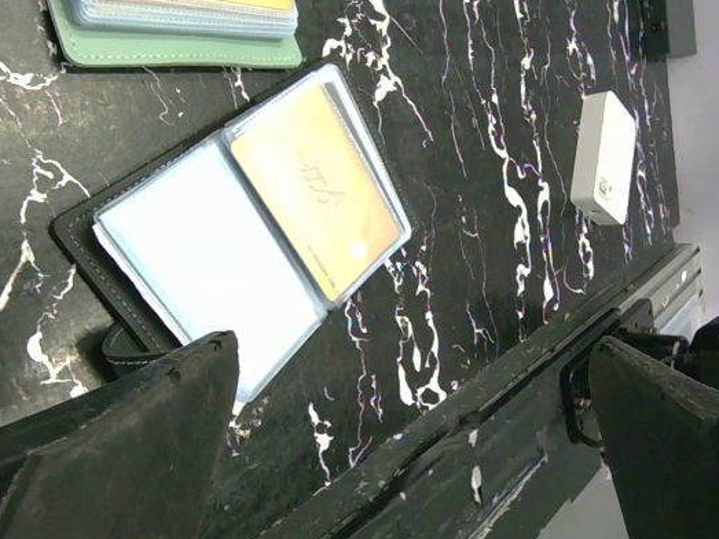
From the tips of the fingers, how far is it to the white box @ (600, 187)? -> Looks like 392 mm.
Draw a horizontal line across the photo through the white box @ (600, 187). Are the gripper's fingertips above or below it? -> The gripper's fingertips appear below the white box @ (600, 187) in the photo.
